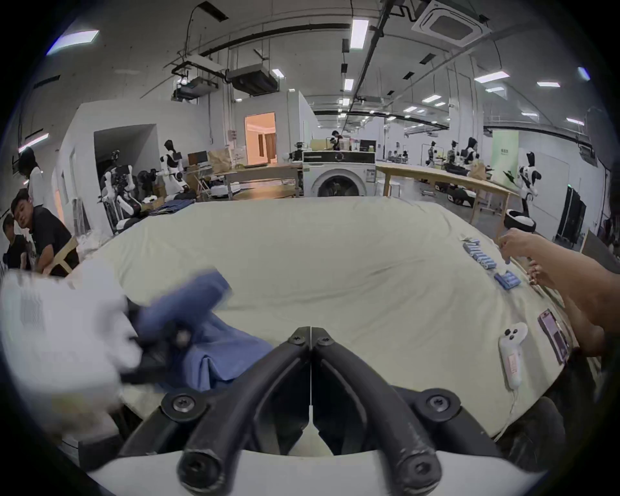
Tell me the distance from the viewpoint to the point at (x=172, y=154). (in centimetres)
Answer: about 273.1 cm
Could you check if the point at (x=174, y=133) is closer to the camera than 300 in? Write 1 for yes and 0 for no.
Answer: 1
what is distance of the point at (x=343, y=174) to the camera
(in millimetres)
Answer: about 1377 mm
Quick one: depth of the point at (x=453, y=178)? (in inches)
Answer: about 46.9 in
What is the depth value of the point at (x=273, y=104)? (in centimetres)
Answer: about 487.9 cm
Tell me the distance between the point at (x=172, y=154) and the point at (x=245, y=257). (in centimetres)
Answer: about 395.7 cm
